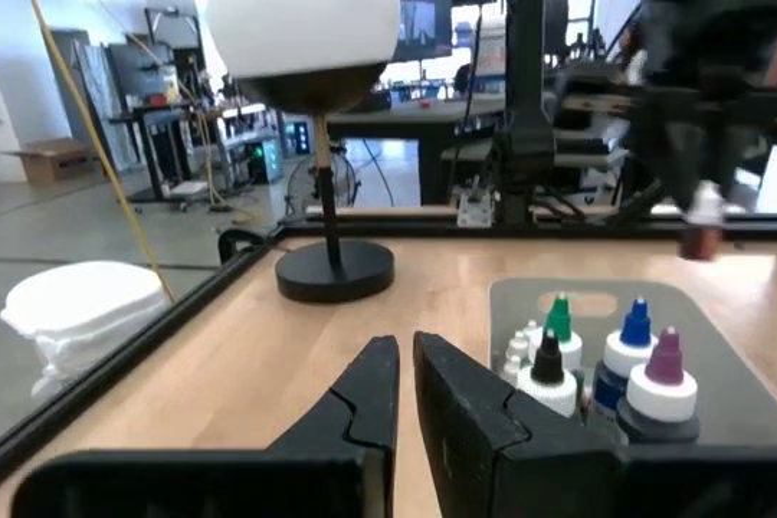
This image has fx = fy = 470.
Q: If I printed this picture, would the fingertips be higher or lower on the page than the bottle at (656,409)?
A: Higher.
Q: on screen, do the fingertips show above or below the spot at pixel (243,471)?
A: Above.
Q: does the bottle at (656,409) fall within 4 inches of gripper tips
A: No.
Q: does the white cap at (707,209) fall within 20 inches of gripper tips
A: Yes.
